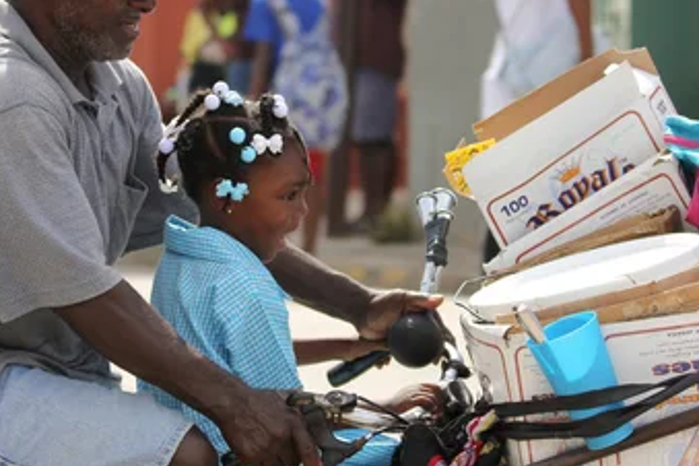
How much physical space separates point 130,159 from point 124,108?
9cm

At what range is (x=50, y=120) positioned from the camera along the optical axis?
3024 millimetres

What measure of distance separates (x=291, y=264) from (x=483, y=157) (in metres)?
0.48

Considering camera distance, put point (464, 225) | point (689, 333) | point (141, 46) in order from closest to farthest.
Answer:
1. point (689, 333)
2. point (464, 225)
3. point (141, 46)

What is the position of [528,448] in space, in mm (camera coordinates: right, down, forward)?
(266, 320, 3015)

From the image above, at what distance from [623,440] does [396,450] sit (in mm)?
499

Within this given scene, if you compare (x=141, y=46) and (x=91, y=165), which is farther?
(x=141, y=46)

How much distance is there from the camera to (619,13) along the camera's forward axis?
1080 cm

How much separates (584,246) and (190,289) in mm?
635

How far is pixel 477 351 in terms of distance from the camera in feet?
9.99

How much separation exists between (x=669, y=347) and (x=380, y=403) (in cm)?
55

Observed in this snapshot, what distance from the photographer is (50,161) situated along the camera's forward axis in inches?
118

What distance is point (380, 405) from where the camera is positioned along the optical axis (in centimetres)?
321

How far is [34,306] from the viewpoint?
2.97 m

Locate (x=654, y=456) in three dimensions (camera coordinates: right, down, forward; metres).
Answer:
(0.44, 0.32, 2.95)

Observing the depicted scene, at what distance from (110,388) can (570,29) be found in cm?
523

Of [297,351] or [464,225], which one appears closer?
[297,351]

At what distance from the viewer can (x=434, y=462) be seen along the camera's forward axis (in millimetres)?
3087

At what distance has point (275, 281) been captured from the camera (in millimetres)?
3383

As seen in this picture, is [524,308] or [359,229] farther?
[359,229]

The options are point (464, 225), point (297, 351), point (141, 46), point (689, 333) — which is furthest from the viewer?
point (141, 46)

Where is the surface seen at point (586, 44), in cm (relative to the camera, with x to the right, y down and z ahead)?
(95, -75, 816)

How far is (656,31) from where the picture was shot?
36.2ft
